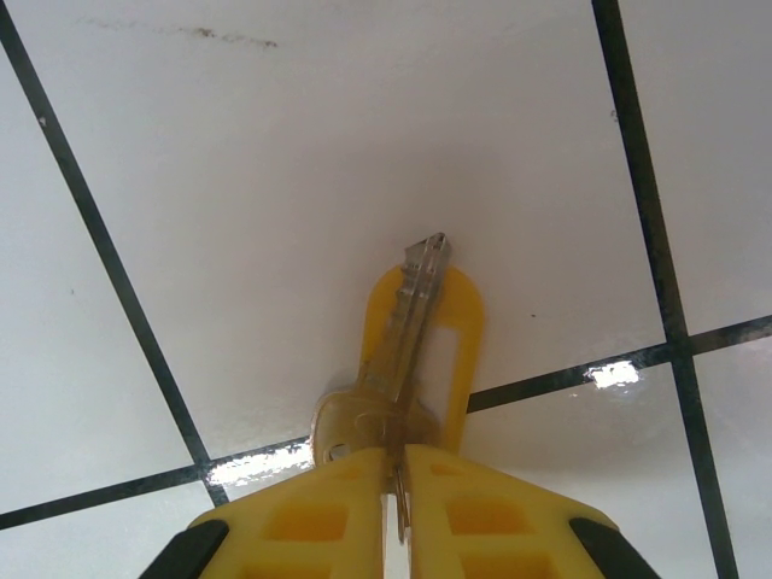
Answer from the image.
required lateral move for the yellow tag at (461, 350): right
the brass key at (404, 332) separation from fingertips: 2.7 centimeters
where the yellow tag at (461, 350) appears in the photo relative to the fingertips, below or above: above
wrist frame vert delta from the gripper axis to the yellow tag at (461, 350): 2.2 centimeters up
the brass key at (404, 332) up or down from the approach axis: up
